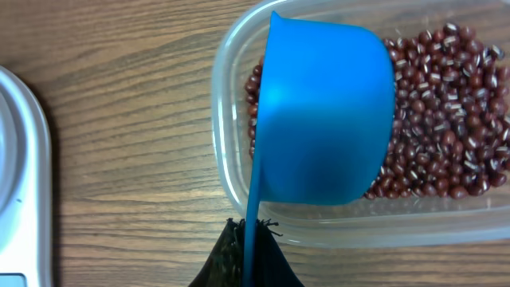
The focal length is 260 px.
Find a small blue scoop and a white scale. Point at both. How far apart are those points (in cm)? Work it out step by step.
Small blue scoop: pixel (327, 102), depth ≈ 9.0 cm
White scale: pixel (25, 146), depth ≈ 18.1 cm
Gap in the image plane ≈ 18.7 cm
Depth gap = 18.1 − 9.0 = 9.1 cm
Distance = √(gap in the image plane² + depth gap²) = √(18.7² + 9.1²) = 20.8 cm
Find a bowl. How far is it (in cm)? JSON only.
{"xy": [383, 222], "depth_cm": 17.3}
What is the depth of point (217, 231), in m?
0.187
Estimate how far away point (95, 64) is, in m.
0.206
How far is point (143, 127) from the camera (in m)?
0.198
